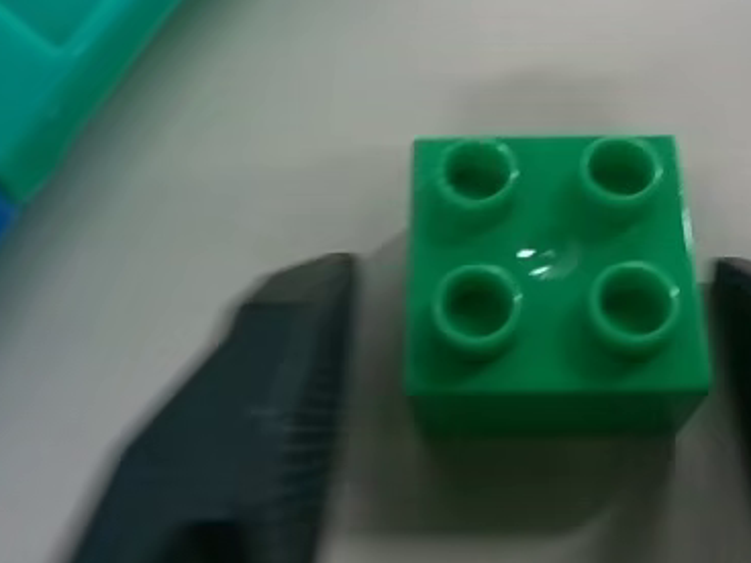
What's the green block at (554, 298)'s width? No need to be exact. -> 31mm
What's the camera's distance to the green block at (554, 298)? No need to be exact. -> 89mm
